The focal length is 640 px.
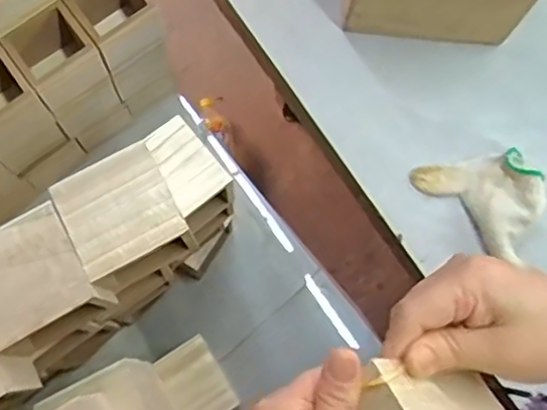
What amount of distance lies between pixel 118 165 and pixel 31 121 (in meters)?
0.335

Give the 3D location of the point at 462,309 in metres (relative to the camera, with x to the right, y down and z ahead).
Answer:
(0.103, 0.056, 0.362)

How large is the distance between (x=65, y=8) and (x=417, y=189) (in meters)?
0.490

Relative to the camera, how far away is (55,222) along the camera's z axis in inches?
20.44

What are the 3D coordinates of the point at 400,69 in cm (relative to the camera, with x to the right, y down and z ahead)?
(15.6, -16.9, 77.8)

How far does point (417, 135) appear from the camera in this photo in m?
0.784

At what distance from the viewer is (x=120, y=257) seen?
517mm

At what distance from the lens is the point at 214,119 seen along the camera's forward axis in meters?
1.556

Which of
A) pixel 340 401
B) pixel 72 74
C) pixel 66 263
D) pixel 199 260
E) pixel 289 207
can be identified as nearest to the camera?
pixel 340 401

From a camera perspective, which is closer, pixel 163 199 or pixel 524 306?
pixel 524 306

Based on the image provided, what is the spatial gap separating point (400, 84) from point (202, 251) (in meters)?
0.355

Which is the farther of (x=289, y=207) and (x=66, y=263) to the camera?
(x=289, y=207)

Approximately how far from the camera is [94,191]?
528mm

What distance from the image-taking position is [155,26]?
79.4cm

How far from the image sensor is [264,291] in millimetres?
1012

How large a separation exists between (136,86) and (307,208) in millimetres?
686

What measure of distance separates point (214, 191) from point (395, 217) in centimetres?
24.2

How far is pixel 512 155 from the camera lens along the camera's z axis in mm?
777

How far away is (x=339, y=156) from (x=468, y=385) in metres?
0.430

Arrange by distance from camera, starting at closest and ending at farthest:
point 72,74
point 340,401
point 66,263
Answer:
point 340,401 → point 66,263 → point 72,74

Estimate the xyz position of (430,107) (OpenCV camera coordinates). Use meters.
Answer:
(0.193, -0.122, 0.787)

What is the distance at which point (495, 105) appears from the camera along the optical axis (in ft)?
2.645

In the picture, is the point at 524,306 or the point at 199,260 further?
the point at 199,260
